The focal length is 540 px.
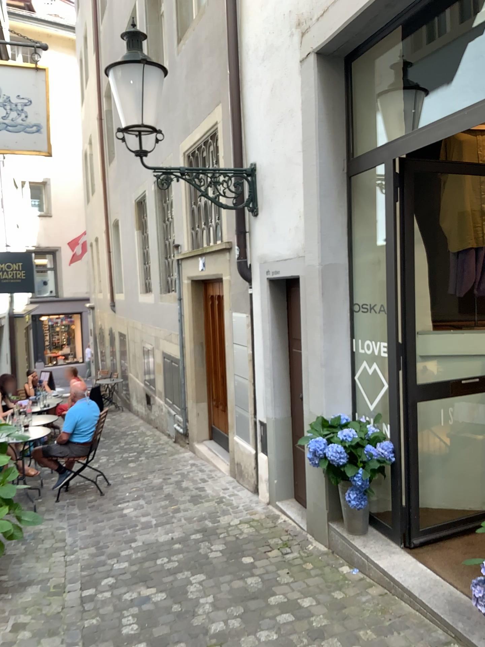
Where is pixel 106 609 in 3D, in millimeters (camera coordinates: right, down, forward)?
(-813, 1699, 3209)

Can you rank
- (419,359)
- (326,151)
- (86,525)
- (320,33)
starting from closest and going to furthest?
(320,33)
(326,151)
(419,359)
(86,525)

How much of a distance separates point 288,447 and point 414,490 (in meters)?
1.46

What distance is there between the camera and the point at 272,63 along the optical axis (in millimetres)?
4121

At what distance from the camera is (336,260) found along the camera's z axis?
3693 mm

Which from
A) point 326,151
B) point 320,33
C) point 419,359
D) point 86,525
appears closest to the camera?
point 320,33

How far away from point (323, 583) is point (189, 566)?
951 millimetres

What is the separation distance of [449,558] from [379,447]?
0.74 metres

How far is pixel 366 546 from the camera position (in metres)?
3.37

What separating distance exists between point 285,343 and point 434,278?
1.30 metres

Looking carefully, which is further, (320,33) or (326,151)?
(326,151)

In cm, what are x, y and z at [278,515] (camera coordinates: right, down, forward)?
(28, 160, 448)

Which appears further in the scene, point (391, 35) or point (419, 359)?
point (419, 359)

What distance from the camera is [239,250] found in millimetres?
4906

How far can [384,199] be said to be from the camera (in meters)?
3.32

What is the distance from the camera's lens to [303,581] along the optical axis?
3.27m

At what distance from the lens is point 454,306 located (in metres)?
4.14

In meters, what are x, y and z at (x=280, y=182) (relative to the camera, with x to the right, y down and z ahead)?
(0.28, -1.07, 4.15)

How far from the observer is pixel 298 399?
15.0 ft

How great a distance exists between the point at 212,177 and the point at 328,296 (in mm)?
1604

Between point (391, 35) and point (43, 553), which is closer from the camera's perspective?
point (391, 35)

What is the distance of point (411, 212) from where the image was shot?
3283 mm

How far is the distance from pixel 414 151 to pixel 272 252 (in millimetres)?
1368
